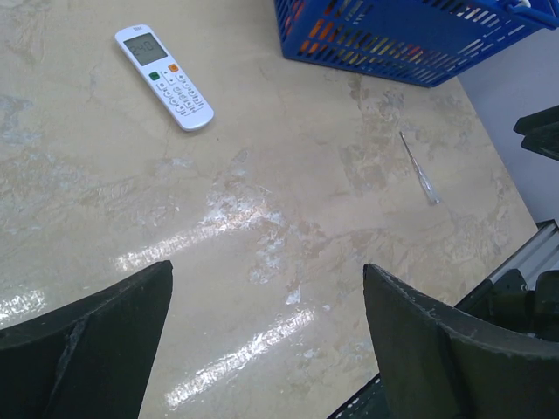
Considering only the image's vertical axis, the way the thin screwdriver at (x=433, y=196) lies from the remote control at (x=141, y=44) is down.
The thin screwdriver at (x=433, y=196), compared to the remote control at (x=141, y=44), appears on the right side in the image.
